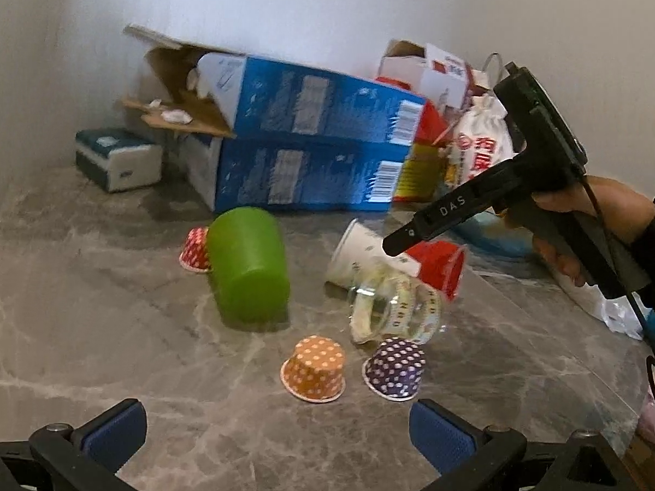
If you removed whichever of the green cup seen at (x=245, y=241) or the red cup seen at (x=442, y=260) is further right in the image, which would remain?
the green cup
With zero at the image's left edge, would a horizontal ruler reading at the red cup seen at (x=442, y=260) exceed one at the green cup seen at (x=245, y=241)?
yes
